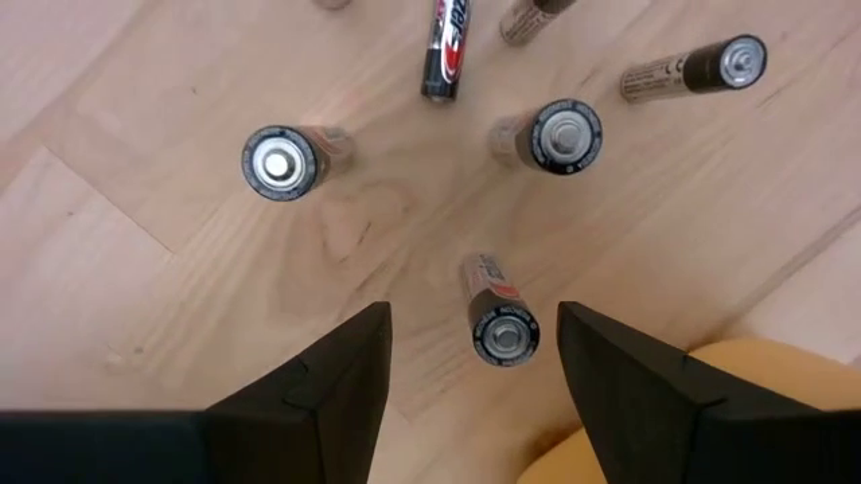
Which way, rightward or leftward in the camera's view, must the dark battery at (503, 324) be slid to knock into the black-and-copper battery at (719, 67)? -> Rightward.
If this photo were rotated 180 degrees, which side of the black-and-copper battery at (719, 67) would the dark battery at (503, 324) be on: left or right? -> Right.
